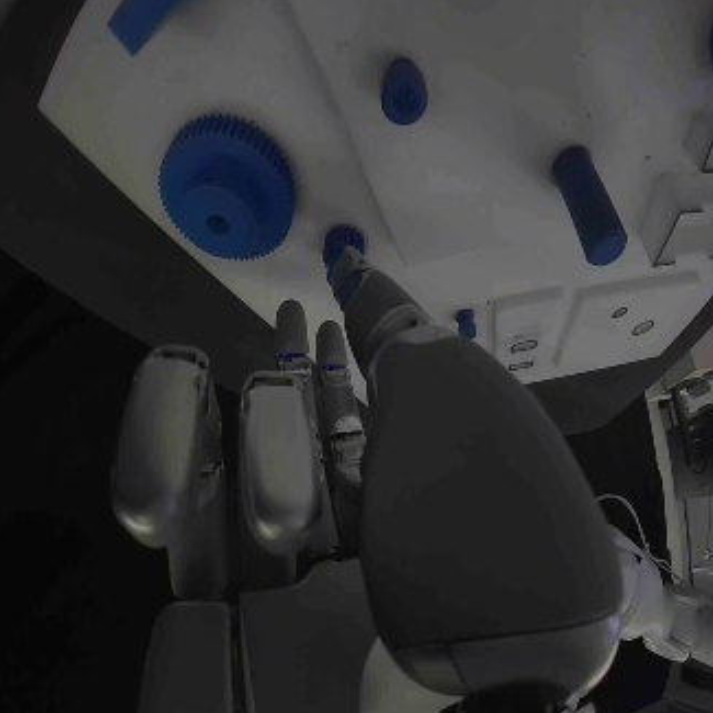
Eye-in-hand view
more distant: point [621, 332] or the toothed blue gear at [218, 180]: Point [621, 332].
